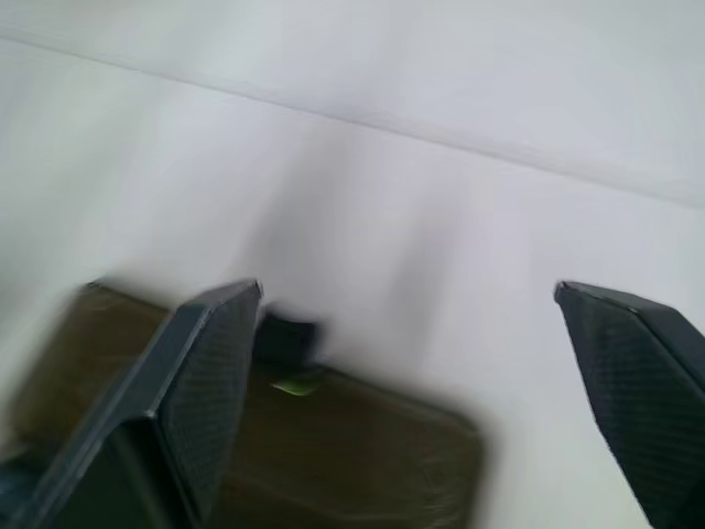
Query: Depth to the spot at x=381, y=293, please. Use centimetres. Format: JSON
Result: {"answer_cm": 21}
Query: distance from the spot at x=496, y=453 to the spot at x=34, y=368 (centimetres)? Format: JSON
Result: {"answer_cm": 21}
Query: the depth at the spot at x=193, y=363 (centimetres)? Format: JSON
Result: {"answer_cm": 7}
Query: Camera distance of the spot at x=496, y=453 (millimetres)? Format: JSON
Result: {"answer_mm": 170}
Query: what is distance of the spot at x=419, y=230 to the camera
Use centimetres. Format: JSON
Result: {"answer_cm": 23}
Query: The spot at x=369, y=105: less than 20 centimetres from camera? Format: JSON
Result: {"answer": false}
